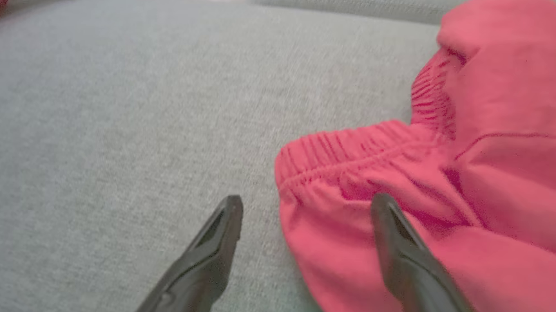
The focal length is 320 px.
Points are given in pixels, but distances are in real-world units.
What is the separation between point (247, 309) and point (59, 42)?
0.257 m

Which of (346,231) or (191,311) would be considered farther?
(346,231)

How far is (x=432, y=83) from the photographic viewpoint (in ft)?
0.513

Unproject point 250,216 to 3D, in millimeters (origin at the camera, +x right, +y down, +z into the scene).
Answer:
(-12, 26, 137)

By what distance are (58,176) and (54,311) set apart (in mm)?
65

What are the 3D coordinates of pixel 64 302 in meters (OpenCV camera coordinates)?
(-0.081, 0.055, 0.121)

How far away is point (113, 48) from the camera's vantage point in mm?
247

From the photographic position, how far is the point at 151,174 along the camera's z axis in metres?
0.155

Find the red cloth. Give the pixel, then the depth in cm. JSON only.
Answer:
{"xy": [533, 178], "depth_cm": 9.8}

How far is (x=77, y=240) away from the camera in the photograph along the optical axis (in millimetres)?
135

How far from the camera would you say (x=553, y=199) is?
0.300 ft

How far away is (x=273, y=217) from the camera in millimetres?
136

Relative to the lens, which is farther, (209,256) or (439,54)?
(439,54)

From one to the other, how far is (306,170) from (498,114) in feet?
0.233

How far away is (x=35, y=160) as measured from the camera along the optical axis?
0.166 meters

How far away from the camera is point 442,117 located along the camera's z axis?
0.141m

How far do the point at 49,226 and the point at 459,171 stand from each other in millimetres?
167

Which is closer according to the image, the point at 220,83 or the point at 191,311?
the point at 191,311
